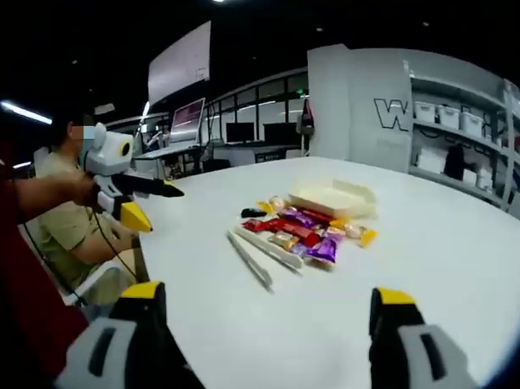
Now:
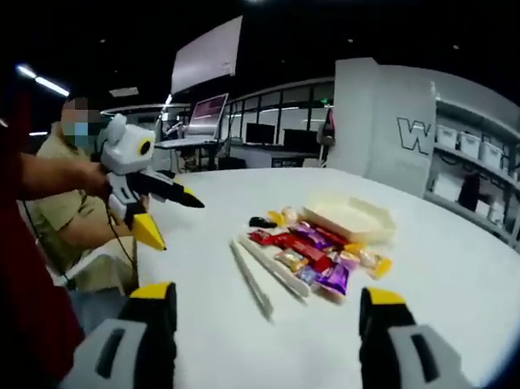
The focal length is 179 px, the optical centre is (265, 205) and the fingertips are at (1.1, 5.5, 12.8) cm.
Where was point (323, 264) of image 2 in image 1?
[312, 240]
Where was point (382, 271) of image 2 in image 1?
[367, 240]
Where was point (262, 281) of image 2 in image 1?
[260, 260]
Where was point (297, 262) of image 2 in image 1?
[288, 241]
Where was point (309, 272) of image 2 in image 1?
[301, 248]
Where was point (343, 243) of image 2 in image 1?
[329, 220]
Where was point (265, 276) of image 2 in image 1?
[261, 256]
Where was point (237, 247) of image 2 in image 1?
[234, 236]
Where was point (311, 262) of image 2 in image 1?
[301, 239]
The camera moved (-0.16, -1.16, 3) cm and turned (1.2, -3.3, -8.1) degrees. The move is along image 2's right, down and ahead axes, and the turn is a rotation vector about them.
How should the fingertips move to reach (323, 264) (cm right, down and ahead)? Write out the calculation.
Same point in image 1: (312, 240)
Lens distortion: too large to triangulate
Depth by eye: about 21.6 cm
Right of the camera: about 7.6 cm
Down from the camera: about 7.7 cm
From the fingertips = (right, down, depth) - fingertips = (7.6, 7.7, 21.6) - (1.1, 5.5, 12.8) = (6.5, 2.2, 8.8) cm
Between the fingers? no
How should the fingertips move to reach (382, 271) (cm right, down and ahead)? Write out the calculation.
Same point in image 1: (367, 240)
Lens distortion: too large to triangulate
Depth by eye: about 19.6 cm
Right of the camera: about 16.1 cm
Down from the camera: about 9.2 cm
From the fingertips = (right, down, depth) - fingertips = (16.1, 9.2, 19.6) - (1.1, 5.5, 12.8) = (15.0, 3.7, 6.8) cm
Between the fingers? no
